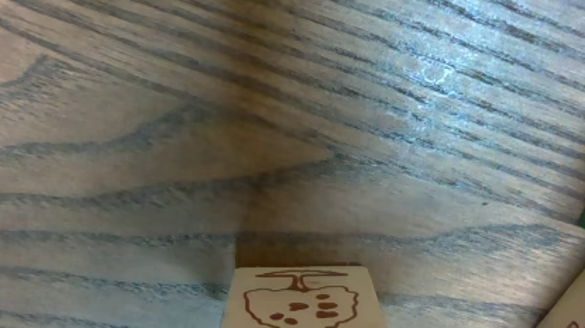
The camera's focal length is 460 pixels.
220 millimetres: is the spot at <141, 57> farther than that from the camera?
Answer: no
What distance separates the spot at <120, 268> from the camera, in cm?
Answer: 11 centimetres
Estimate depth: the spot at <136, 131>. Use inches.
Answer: 4 inches
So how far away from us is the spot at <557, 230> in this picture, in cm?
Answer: 10 centimetres
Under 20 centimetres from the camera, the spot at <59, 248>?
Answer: yes
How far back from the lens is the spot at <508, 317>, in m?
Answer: 0.11 metres
